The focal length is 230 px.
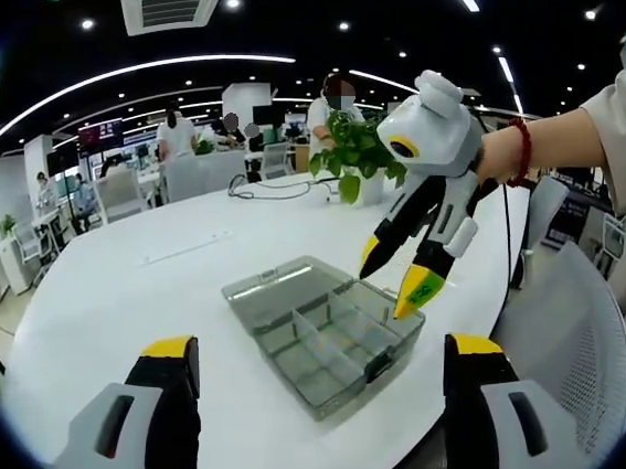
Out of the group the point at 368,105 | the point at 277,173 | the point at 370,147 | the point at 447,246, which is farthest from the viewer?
the point at 368,105

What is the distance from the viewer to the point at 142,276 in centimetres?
40.3

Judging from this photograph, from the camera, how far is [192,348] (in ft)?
0.294

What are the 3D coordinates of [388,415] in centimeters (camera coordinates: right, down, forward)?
(7.1, 17.5, 16.5)

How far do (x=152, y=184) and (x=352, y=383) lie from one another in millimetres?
2690

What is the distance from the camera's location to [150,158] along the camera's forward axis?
181.19 inches

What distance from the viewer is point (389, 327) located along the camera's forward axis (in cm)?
27.5

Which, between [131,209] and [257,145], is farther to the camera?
[257,145]

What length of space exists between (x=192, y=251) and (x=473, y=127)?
568 millimetres

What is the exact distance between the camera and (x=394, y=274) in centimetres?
38.9

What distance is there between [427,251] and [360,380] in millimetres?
126

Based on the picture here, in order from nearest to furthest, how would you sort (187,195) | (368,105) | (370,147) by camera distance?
1. (370,147)
2. (187,195)
3. (368,105)

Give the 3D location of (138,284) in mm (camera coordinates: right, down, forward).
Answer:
(-362, 101, 375)

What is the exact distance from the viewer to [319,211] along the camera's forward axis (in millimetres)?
712

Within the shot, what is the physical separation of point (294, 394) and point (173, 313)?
0.233 meters

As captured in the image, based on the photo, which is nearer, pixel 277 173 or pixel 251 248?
pixel 251 248

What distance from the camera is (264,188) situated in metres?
1.058

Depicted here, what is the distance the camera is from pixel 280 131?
381.0cm

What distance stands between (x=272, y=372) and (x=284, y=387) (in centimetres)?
2.6

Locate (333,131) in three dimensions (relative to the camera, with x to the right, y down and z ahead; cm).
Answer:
(6.9, -34.5, 72.7)

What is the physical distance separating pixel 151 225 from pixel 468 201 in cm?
89.4

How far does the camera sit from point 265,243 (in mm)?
529

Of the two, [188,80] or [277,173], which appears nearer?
[277,173]
